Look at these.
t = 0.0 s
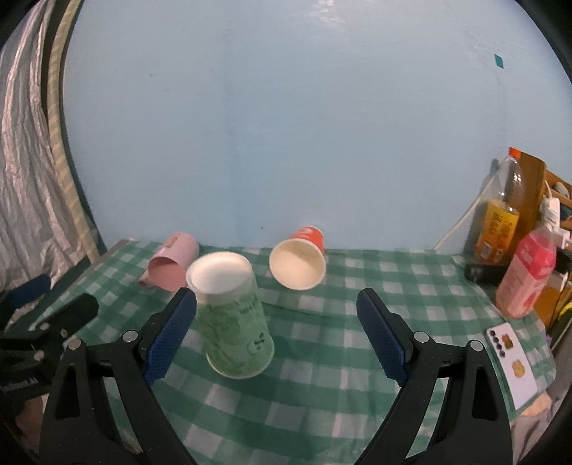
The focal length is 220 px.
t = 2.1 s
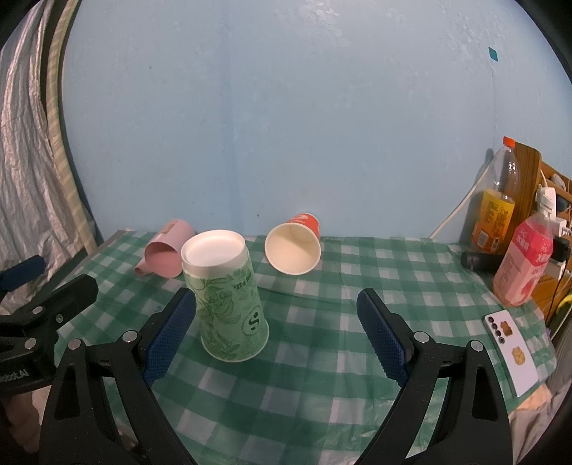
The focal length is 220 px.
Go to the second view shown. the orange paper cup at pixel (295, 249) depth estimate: 40.3 centimeters
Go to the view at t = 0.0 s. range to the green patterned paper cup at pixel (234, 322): 17.5 centimeters
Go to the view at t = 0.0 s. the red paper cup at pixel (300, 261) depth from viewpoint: 39.8 centimeters
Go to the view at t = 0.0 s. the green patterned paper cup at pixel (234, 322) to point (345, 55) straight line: 40.3 centimeters
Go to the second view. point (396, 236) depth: 42.0 centimeters
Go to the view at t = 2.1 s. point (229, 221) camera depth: 45.6 centimeters
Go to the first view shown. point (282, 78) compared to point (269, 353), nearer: point (269, 353)
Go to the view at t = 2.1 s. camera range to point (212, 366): 20.9 centimeters
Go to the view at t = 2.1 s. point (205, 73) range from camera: 31.3 centimeters
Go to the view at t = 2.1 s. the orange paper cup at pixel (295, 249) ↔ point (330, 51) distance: 36.2 centimeters
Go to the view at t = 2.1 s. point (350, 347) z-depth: 22.6 centimeters
